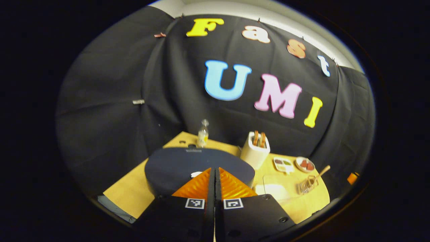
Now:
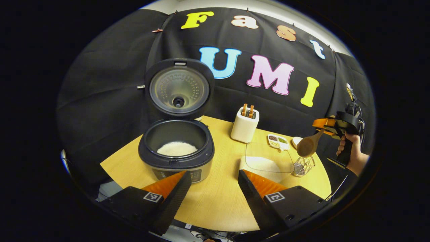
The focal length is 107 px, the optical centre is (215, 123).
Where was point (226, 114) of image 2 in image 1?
[231, 137]
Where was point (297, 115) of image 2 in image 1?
[299, 136]
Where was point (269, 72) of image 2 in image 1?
[278, 94]
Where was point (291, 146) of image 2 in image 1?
[295, 167]
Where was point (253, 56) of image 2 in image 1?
[263, 75]
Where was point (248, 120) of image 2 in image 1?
[260, 150]
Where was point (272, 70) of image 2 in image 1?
[281, 91]
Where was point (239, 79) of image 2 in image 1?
[246, 100]
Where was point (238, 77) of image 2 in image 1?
[245, 99]
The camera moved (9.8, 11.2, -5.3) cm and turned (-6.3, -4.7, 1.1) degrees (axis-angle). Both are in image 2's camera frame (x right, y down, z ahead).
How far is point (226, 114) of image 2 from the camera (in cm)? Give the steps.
In image 1: (231, 137)
Lens distortion: small
Corrected for the turn = (231, 137) rotated by (6.3, 4.7, -1.1) degrees = (240, 125)
Disparity in x = 240 - 226 = 14 px
Pixels from centre = 240 - 215 = 25 px
Depth = (focal length * move right - pixels from centre * move ahead) / disparity = (107 * 9.8 - 25 * (-5.3)) / 14 = (1048.6 - (-132.5)) / 14 = 1181.1 / 14 = 84.4 cm
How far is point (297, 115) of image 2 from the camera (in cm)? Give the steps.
In image 1: (299, 136)
Lens distortion: too large to triangulate
Estimated depth ~ 71.2 cm
